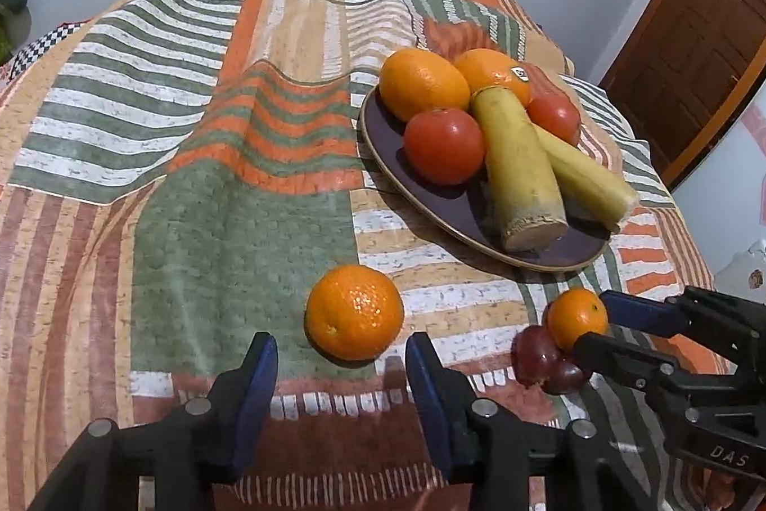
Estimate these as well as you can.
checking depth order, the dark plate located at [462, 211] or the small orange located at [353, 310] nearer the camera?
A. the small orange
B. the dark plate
A
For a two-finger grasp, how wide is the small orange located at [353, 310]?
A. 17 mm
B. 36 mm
B
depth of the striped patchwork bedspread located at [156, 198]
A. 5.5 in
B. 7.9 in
A
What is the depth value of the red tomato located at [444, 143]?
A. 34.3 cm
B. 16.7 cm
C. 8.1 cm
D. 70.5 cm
B
